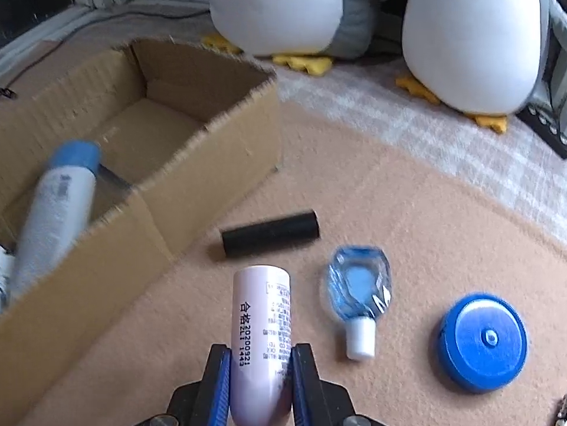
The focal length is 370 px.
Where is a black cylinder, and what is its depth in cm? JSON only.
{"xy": [292, 230], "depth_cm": 19.0}
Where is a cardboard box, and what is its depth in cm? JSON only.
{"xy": [184, 121], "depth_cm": 26.2}
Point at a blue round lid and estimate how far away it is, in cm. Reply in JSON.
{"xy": [482, 340], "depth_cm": 14.7}
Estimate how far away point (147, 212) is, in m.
0.15
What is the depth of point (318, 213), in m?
0.21
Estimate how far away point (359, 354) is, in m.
0.16
